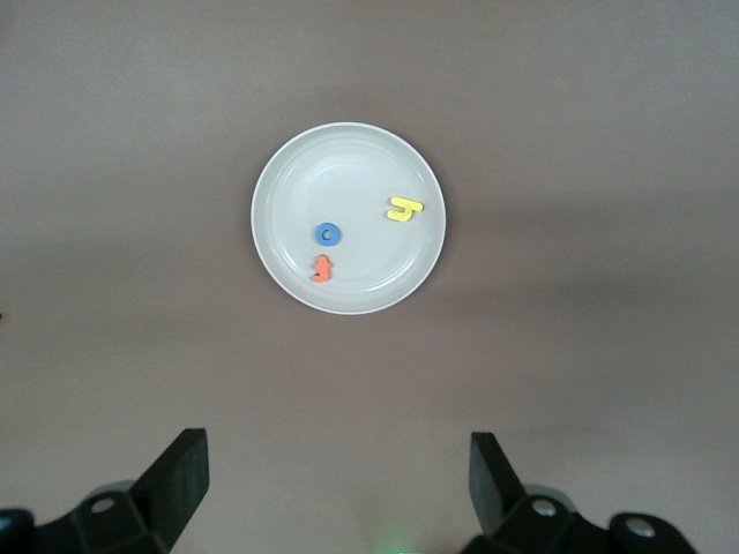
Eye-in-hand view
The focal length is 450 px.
**In this picture, how far from the camera is the point at (412,494)?**
59.4 cm from the camera.

**How far apart are the point at (277,59) and the point at (30,470) in real space, point to point?**
It comes to 61.7 cm.

**How far back from the lens is the point at (137,519)?**
Maybe 10.7 cm.

**Depth reading at the point at (342,76)?**
Its depth is about 43.4 cm.

**Who's farther from the camera here, the point at (277,59) or the point at (30,470)?**
The point at (30,470) is farther.

